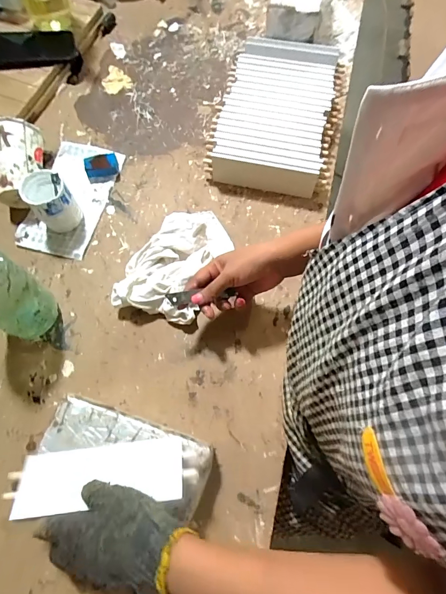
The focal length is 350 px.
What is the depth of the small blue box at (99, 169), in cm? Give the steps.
Endpoints: (85, 170), (118, 164)
Real size ≈ 6.3 cm
Apparent size = sqrt((118 - 85)^2 + (170 - 164)^2) = 34 px
Distance from the camera = focal length * real size / apparent size = 350 * 6.3 / 34 = 64.9 cm
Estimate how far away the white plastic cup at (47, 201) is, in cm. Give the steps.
Endpoints: (31, 173), (71, 230)
Real size ≈ 11.5 cm
Apparent size = sqrt((71 - 31)^2 + (230 - 173)^2) = 70 px
Distance from the camera = focal length * real size / apparent size = 350 * 11.5 / 70 = 57.5 cm
